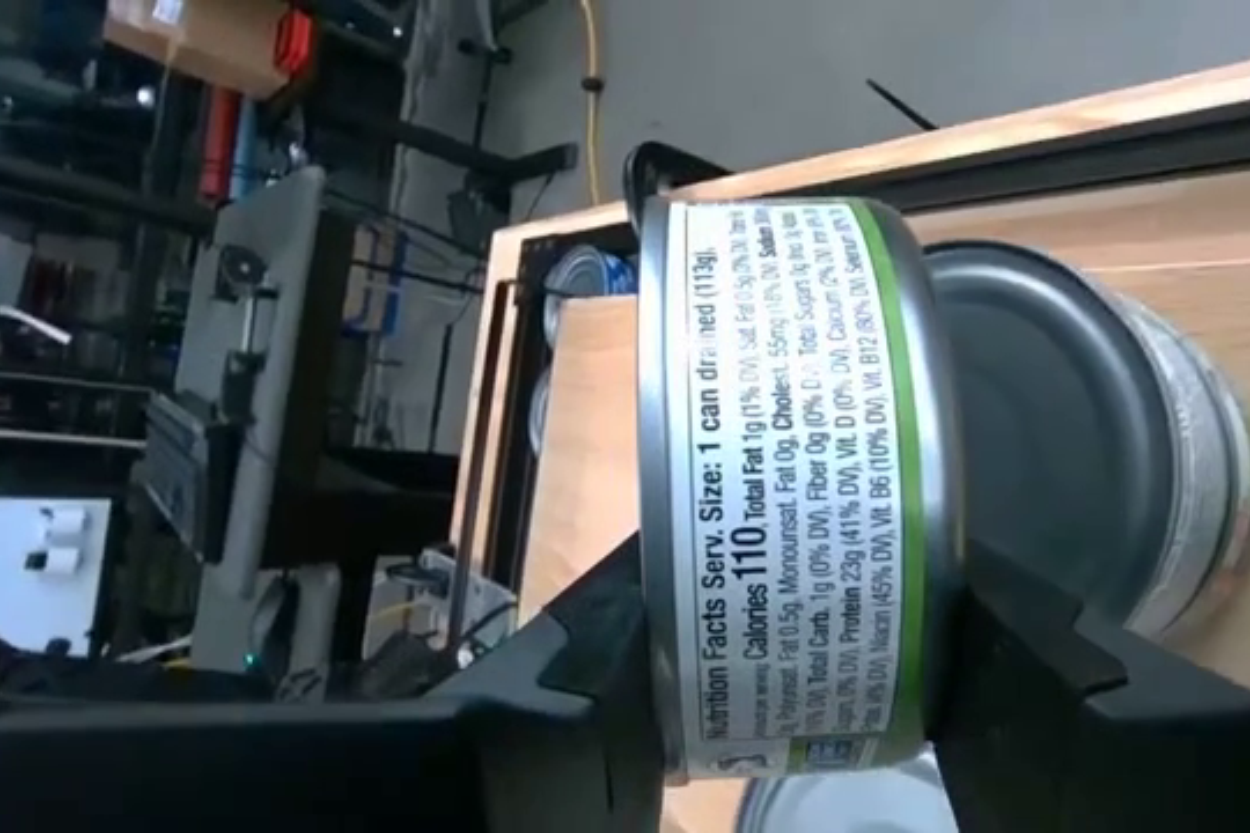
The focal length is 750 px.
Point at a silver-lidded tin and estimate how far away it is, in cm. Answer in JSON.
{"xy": [799, 436], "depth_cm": 7.8}
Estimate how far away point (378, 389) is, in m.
2.889
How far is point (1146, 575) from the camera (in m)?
0.120
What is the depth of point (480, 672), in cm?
6.3
